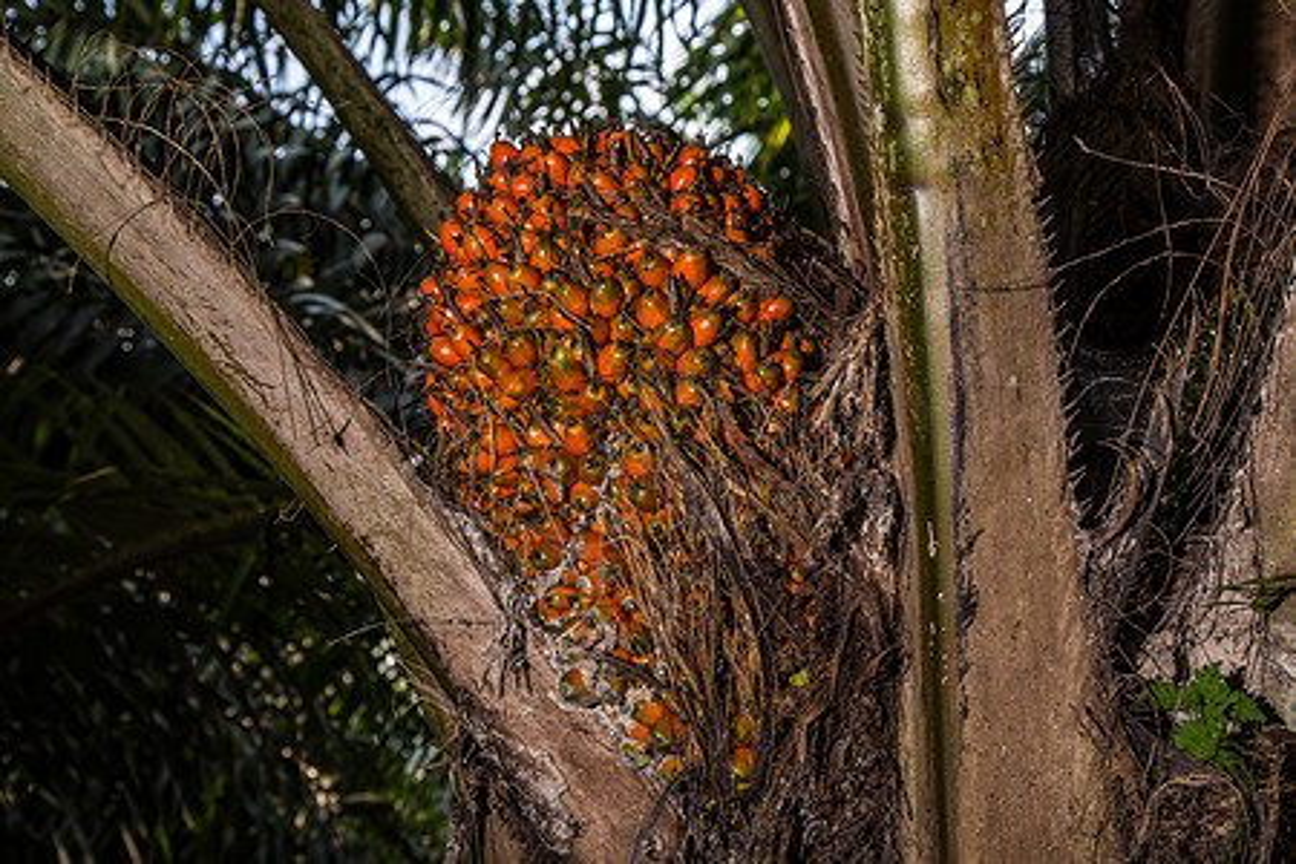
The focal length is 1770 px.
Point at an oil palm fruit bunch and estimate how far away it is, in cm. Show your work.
Position in the image: (629, 421)
Endpoints: (588, 133), (686, 761)
Size in the image = √((686 - 588)² + (761 - 133)²) = 636 px
Actual size ≈ 46.6 cm
Depth = focal length · actual size / size in the image = 1770 · 46.6 / 636 = 129.7 cm
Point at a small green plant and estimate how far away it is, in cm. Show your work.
Position in the image: (1208, 718)
Endpoints: (1173, 684), (1242, 779)
Size in the image = √((1242 - 1173)² + (779 - 684)²) = 117 px
Actual size ≈ 8.3 cm
Depth = focal length · actual size / size in the image = 1770 · 8.3 / 117 = 125.6 cm
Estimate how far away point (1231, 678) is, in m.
1.29
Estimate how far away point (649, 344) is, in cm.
128.1
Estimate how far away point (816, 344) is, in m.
1.31
